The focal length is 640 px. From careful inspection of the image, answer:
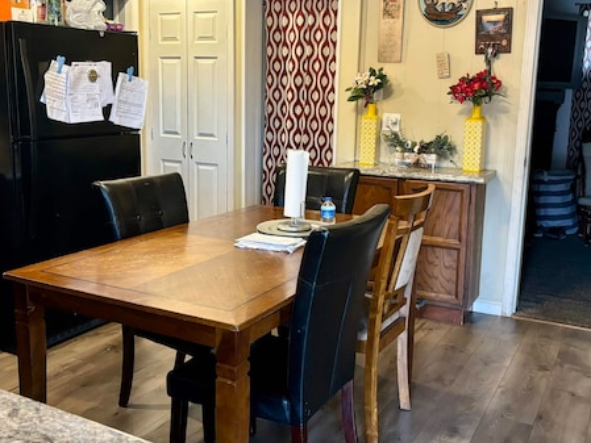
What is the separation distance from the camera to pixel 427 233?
3.75 metres

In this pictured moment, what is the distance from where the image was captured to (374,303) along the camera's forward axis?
229cm

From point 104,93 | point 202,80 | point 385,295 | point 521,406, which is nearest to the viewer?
point 385,295

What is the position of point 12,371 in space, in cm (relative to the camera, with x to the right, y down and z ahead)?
(-133, 70, 302)

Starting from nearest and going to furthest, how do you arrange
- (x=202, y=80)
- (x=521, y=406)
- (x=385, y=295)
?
(x=385, y=295), (x=521, y=406), (x=202, y=80)

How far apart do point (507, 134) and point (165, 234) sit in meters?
2.24

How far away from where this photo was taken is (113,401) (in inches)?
108

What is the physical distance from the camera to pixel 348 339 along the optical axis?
6.72 feet

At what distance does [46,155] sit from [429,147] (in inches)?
86.7

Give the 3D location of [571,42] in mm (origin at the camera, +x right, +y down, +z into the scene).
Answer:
(2717, -1762, 6325)

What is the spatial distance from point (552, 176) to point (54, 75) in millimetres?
4555

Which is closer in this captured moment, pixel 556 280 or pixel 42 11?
pixel 42 11

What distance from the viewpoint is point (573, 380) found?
3073 millimetres

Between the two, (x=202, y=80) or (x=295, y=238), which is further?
(x=202, y=80)

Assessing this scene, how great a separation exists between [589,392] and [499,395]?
416 mm

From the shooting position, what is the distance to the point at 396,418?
8.79ft

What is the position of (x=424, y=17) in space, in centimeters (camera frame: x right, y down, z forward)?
(79, -125, 391)

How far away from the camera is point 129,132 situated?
3.62 m

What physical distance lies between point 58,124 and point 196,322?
6.37 feet

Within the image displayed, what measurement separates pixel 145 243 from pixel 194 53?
8.51ft

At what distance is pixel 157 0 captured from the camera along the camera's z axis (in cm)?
468

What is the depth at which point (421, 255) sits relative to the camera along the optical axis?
12.5ft

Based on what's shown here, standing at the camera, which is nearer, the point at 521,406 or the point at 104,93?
the point at 521,406
